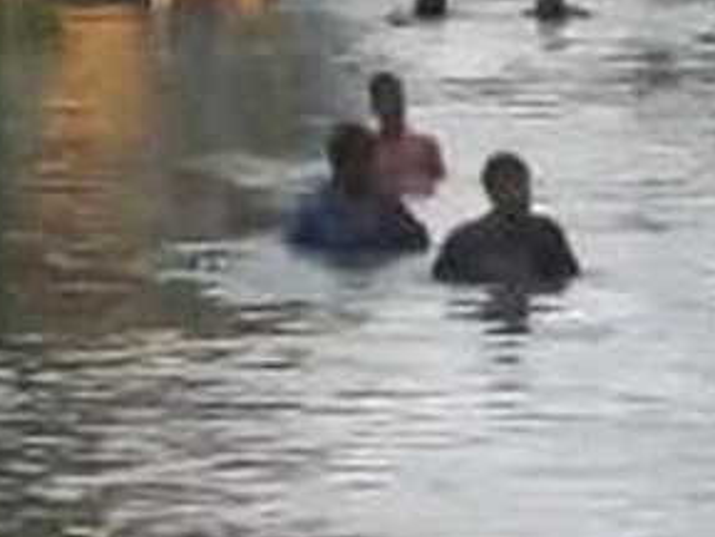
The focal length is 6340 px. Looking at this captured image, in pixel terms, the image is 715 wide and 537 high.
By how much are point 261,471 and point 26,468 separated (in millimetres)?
835

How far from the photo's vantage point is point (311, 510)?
70.6 feet

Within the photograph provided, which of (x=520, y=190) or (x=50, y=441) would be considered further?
(x=520, y=190)

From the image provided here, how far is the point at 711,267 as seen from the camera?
93.3 feet

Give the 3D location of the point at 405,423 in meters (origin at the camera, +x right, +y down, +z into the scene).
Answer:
(0.18, 0.58, 23.74)

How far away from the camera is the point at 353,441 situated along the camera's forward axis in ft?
76.2

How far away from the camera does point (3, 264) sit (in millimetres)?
28183

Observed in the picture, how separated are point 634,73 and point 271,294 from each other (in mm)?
9192

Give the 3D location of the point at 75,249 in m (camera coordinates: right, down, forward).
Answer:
(-1.28, -0.08, 28.68)

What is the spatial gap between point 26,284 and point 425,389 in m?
3.22

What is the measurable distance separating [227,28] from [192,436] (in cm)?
1641

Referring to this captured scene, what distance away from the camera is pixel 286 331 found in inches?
1042

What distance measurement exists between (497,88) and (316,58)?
6.62 feet

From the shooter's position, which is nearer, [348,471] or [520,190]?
[348,471]

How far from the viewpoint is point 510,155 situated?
30314 mm

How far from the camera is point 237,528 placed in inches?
827

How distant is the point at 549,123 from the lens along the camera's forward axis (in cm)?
3419

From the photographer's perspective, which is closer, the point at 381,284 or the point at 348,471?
the point at 348,471

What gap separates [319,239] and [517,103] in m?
6.74

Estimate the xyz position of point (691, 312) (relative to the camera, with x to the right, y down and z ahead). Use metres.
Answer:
(1.42, 0.19, 27.02)

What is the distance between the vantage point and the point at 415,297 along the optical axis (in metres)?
27.7
